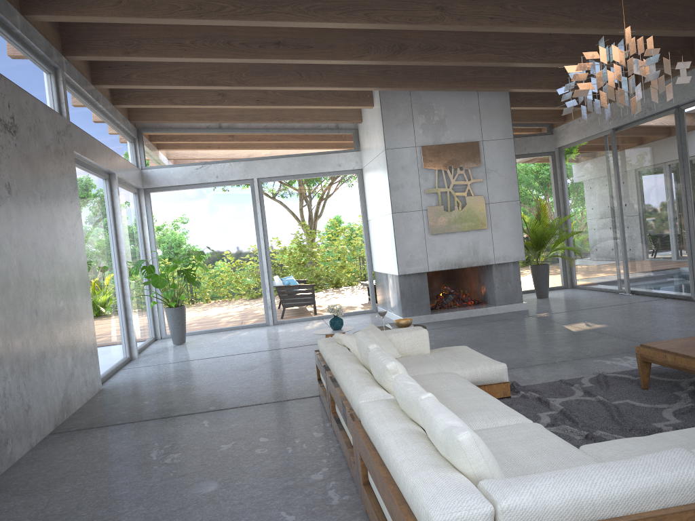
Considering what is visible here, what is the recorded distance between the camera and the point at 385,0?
604 centimetres

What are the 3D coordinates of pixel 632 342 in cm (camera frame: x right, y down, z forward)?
(295, 84, 621)

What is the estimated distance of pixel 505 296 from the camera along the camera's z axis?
9.50 meters

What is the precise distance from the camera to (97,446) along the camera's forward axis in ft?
15.0

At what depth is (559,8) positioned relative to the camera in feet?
20.7

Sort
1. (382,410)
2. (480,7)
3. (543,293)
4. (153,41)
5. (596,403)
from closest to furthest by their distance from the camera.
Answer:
(382,410), (596,403), (480,7), (153,41), (543,293)

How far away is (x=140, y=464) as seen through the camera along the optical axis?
4.05 m

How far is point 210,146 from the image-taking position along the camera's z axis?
10.8m

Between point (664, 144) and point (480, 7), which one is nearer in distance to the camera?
point (480, 7)

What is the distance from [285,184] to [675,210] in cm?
635

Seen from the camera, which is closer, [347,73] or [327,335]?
[327,335]

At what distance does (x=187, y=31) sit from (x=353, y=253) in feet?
17.5

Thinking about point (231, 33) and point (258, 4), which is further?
point (231, 33)

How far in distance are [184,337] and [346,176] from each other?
409 cm

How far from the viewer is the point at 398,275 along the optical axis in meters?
9.12

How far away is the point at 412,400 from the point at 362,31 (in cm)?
568

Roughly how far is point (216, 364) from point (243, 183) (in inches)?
169

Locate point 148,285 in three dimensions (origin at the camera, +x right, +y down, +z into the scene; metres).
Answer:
(-3.48, 0.45, 10.56)

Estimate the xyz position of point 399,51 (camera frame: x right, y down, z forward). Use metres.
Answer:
(0.63, -2.52, 7.25)

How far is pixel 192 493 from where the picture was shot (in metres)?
3.44

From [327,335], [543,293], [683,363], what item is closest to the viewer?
[683,363]

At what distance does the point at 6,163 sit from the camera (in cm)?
483

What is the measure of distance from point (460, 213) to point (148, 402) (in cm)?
540
